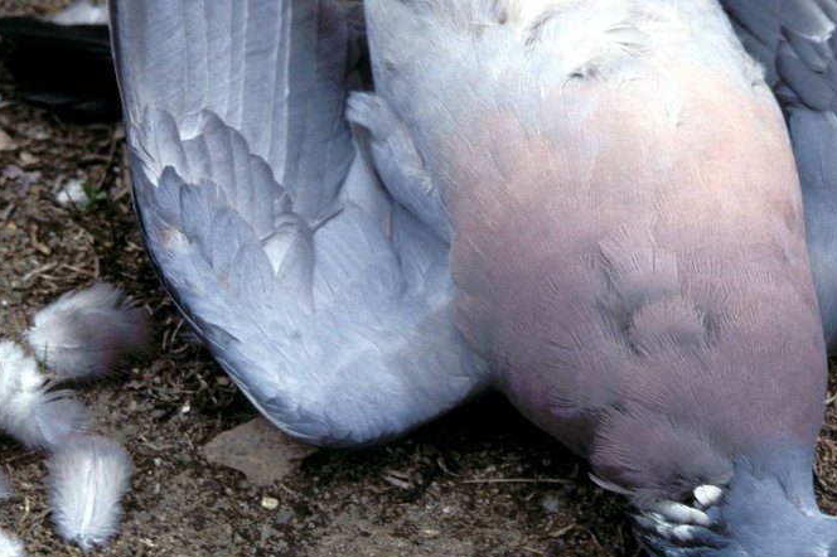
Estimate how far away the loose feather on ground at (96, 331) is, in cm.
350.8
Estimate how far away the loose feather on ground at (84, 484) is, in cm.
326.4
